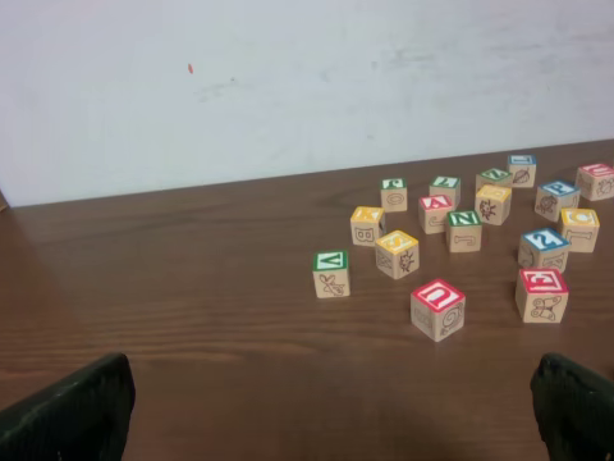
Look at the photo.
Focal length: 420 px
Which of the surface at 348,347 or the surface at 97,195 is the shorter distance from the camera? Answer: The surface at 348,347
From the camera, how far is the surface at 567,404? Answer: ~3 inches
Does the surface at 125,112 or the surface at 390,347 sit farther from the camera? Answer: The surface at 125,112
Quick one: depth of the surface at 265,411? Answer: ~11 inches
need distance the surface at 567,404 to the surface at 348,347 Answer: ~10 inches
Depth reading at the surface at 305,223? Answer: ~20 inches
